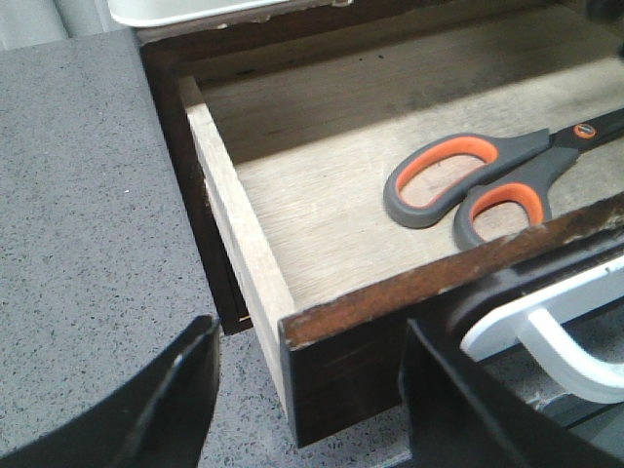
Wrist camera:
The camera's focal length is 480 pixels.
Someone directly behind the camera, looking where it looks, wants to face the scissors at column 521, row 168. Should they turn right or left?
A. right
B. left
A.
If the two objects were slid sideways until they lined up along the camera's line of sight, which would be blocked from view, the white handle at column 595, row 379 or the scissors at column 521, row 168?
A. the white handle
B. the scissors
B.
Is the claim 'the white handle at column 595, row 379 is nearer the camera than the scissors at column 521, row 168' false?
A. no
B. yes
A.
